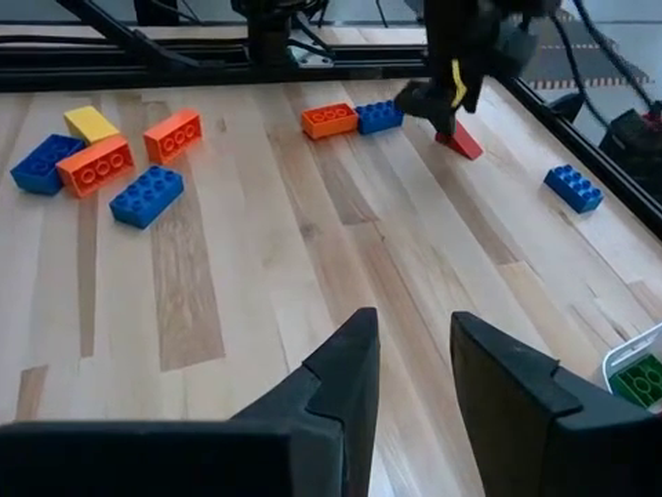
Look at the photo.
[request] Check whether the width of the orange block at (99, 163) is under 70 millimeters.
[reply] yes
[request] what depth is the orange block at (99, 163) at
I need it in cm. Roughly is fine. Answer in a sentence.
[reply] The range from the camera to the orange block at (99, 163) is 43 centimeters.
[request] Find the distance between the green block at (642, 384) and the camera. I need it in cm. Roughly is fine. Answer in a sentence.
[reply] From the lens, the green block at (642, 384) is about 35 centimeters away.
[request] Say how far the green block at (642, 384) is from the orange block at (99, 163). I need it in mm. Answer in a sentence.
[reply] The vector from the green block at (642, 384) to the orange block at (99, 163) has a length of 519 millimeters.
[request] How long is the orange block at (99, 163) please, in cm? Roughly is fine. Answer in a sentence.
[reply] Measured along its longest side, the orange block at (99, 163) is about 7 centimeters.
